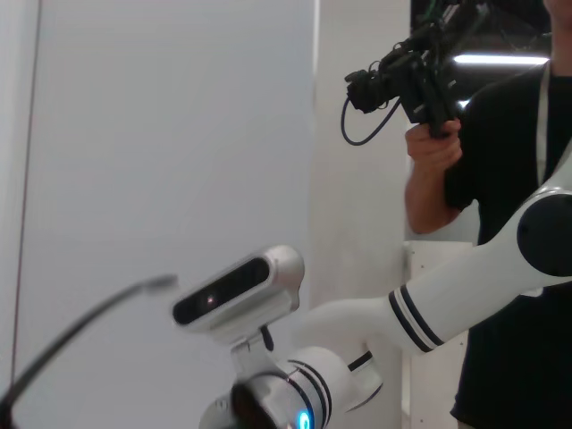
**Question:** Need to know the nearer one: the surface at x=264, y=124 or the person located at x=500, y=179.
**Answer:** The surface at x=264, y=124

